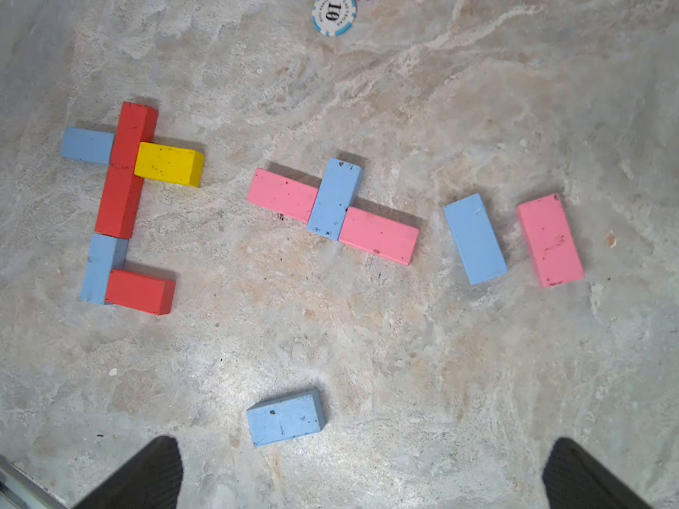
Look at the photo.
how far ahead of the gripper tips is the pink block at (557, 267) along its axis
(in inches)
~6.9 in
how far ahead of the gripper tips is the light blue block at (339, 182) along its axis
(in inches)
~9.6 in
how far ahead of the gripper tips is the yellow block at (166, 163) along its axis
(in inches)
~11.3 in
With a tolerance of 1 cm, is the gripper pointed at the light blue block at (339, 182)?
No
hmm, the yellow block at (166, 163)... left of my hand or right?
Left
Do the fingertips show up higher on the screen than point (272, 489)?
Yes
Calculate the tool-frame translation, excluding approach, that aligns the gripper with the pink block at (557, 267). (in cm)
Right: 14.2 cm, down: 5.5 cm
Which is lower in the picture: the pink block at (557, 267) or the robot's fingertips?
The robot's fingertips
